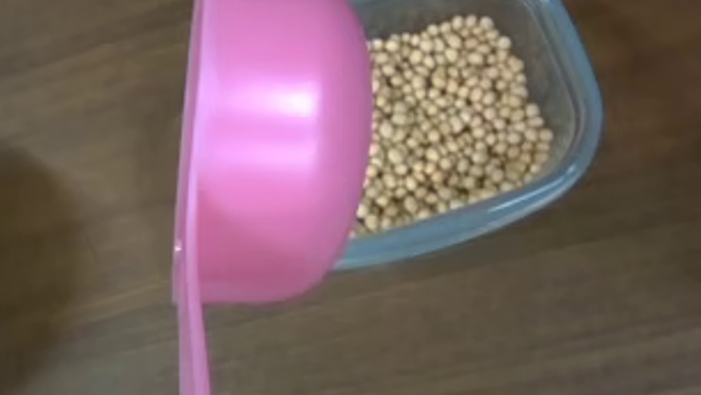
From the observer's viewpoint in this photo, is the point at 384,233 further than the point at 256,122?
Yes

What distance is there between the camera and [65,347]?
37.1cm

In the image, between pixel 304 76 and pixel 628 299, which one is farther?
pixel 628 299

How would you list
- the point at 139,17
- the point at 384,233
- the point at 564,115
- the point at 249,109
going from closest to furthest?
the point at 249,109 → the point at 384,233 → the point at 564,115 → the point at 139,17

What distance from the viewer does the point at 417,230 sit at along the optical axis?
12.32 inches

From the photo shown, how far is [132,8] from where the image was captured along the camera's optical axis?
418 millimetres

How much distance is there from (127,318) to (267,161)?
0.930 feet

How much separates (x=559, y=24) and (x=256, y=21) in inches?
9.17

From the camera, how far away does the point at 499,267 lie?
0.381 meters

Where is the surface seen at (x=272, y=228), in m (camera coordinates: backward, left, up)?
(-0.123, 0.013, -0.005)

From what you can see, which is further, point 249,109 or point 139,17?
point 139,17

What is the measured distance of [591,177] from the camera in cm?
39.1

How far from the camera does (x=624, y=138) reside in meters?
0.396

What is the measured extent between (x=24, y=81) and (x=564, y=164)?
29.0 centimetres

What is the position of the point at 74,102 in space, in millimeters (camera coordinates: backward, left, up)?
(-405, 155, 54)

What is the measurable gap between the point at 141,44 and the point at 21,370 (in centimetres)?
19.2

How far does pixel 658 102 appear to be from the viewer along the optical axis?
40.1 centimetres

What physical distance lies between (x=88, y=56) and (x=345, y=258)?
20.6 centimetres

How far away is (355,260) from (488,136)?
0.093m

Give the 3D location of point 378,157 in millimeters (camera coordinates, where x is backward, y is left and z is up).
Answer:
(-338, -11, 17)

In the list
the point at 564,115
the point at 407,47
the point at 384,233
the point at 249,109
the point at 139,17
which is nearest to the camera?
the point at 249,109

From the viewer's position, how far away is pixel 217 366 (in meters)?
0.370

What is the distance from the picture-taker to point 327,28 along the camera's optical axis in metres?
0.126
